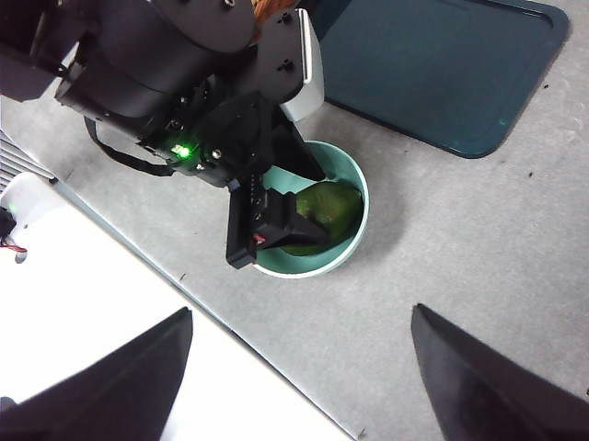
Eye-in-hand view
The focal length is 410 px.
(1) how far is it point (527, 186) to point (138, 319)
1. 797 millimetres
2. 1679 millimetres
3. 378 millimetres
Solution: 3. 378 millimetres
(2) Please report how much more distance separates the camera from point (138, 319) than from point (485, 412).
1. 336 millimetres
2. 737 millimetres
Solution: 1. 336 millimetres
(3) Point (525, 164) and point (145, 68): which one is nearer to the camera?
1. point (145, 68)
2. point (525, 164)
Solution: 1. point (145, 68)
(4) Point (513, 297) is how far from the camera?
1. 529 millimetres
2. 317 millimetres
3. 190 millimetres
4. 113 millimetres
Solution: 2. 317 millimetres
